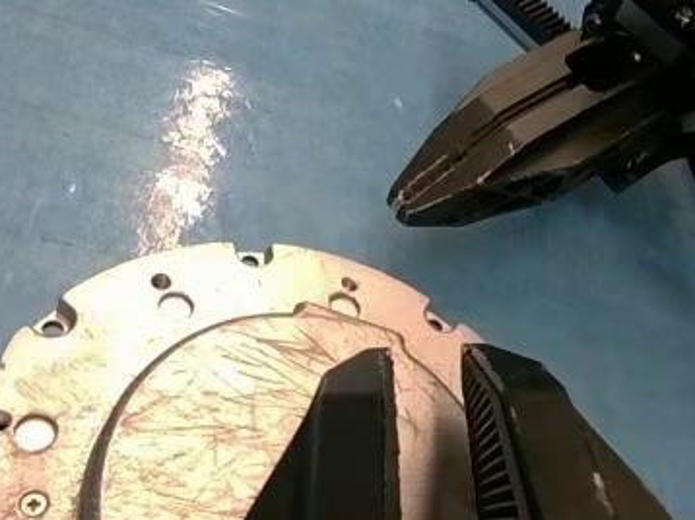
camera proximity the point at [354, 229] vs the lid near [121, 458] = lid near [121, 458]
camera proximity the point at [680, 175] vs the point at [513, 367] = point at [513, 367]
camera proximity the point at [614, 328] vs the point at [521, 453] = point at [521, 453]
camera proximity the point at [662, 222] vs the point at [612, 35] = point at [612, 35]
